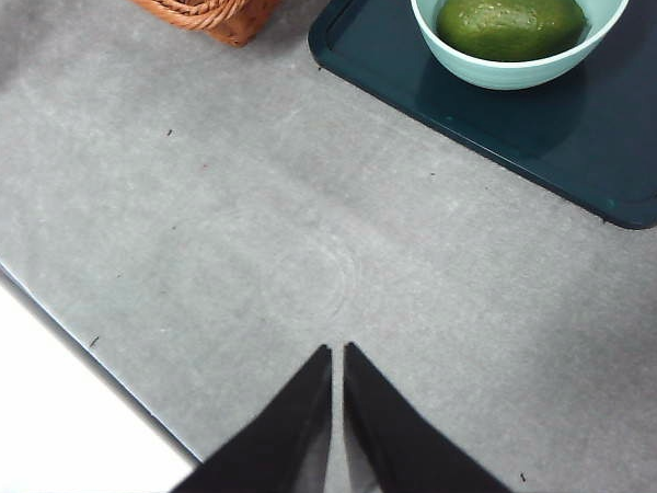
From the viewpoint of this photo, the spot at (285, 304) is 12.3 inches away.
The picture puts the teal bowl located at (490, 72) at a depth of 10.7 inches.
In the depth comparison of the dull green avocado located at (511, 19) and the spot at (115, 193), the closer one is the dull green avocado located at (511, 19).
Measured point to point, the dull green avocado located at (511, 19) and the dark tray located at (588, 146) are 3.5 inches apart.
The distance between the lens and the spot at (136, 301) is 13.2 inches.
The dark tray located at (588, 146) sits 11.7 inches from the camera.
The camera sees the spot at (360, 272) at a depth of 12.1 inches.
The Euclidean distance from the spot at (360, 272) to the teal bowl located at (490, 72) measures 5.4 inches.
